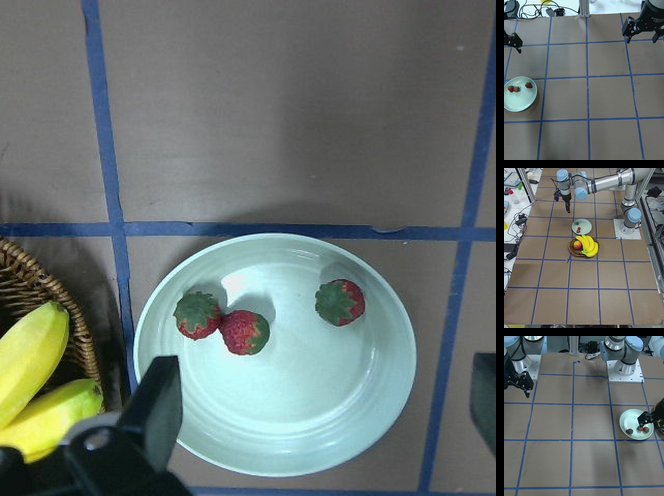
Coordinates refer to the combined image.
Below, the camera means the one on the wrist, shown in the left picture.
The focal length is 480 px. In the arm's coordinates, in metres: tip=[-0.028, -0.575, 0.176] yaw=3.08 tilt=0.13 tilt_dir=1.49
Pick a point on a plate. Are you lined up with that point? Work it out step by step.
Plate: at (386, 397)
Going straight down, the gripper lands at: (313, 218)
Error right in the image ≈ 0.053 m
Error up in the image ≈ -0.133 m
Image right, in the arm's axes = (cos(yaw), sin(yaw)) = (cos(3.08), sin(3.08)) = (-0.998, 0.062)
Image up, in the arm's axes = (-sin(yaw), cos(yaw)) = (-0.062, -0.998)
Move = error right * image right + error up * image up = 0.053 * (-0.998, 0.062) + (-0.133) * (-0.062, -0.998) = (-0.045, 0.136) m
Target = tip + move = (-0.028, -0.575) + (-0.045, 0.136) = (-0.073, -0.439) m
Length of the move = sqrt((-0.045)^2 + 0.136^2) = 0.143 m
Lined up (within 0.02 m)? 0.143 >= 0.02, so no
